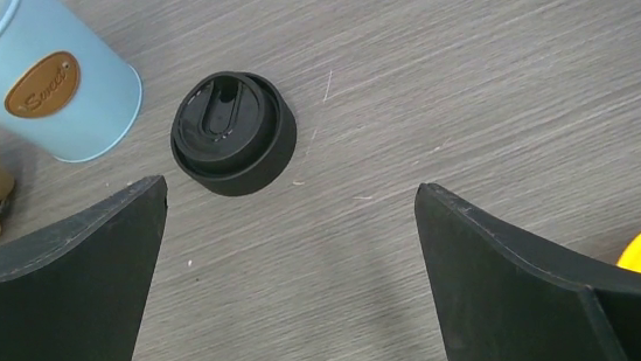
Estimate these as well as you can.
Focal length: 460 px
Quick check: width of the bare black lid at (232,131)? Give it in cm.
8.5 centimeters.
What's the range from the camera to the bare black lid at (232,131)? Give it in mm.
310 millimeters.
